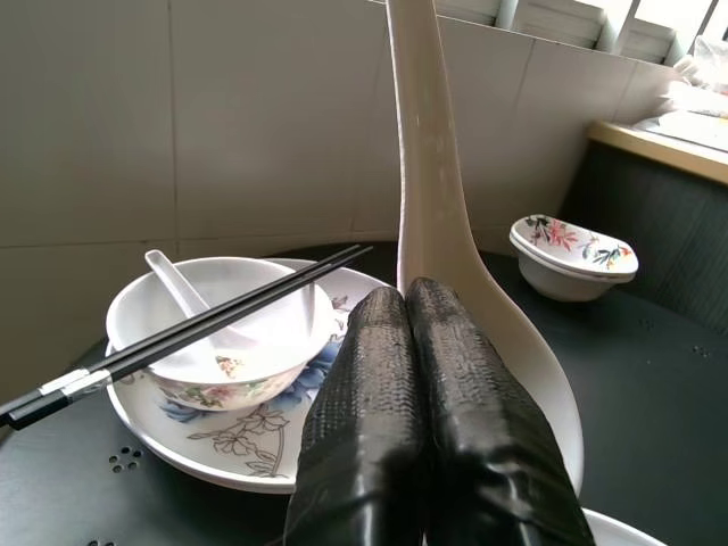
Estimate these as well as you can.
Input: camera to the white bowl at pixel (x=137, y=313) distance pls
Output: 282 mm
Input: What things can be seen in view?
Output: Bowls, plates, spoons, chopsticks, a black table and a tiled wall
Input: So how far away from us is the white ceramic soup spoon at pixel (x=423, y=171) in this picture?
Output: 120 mm
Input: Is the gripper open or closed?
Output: Closed, with its fingers together
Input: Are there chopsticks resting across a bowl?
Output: Yes, a pair of chopsticks is resting across a bowl.
